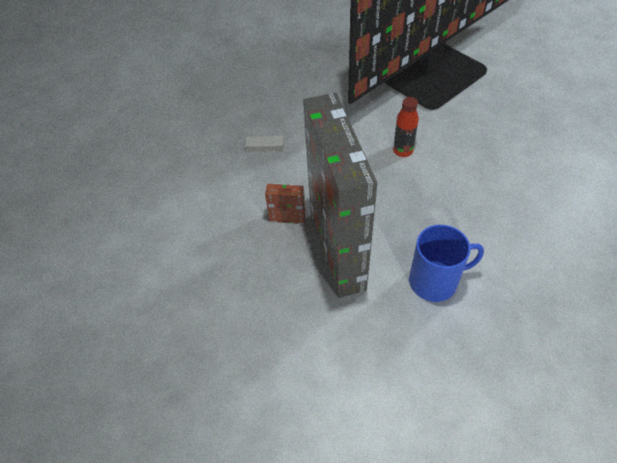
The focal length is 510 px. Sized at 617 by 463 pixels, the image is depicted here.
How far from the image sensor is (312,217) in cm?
99.4

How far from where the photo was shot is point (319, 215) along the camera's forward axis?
35.37 inches

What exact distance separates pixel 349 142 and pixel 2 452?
2.298 ft

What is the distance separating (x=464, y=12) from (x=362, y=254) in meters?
0.699

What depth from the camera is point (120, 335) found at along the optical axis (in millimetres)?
884

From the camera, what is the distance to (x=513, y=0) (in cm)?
144.4

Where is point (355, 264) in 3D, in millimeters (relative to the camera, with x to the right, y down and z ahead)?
(76, 54, 832)

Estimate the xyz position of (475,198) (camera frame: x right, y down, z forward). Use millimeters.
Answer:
(337, -67, 1028)

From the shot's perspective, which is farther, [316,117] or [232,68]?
[232,68]

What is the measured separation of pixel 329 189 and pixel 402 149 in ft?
1.314

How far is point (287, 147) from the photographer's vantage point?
1.138 m

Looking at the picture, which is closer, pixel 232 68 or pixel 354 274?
pixel 354 274

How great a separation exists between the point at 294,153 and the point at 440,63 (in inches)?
17.59

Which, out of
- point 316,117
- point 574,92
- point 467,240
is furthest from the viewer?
point 574,92

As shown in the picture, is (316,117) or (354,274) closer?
(316,117)

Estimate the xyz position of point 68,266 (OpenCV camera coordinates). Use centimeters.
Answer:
(-45.6, 6.7, 97.3)

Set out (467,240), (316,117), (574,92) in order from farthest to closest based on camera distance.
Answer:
1. (574,92)
2. (467,240)
3. (316,117)

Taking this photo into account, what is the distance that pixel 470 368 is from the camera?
2.696ft

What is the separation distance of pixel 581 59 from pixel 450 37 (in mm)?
360

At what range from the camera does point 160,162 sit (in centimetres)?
112.6

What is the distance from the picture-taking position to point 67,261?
0.980 meters

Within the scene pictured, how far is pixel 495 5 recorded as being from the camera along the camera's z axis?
1.248 m

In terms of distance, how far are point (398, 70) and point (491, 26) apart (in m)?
0.431
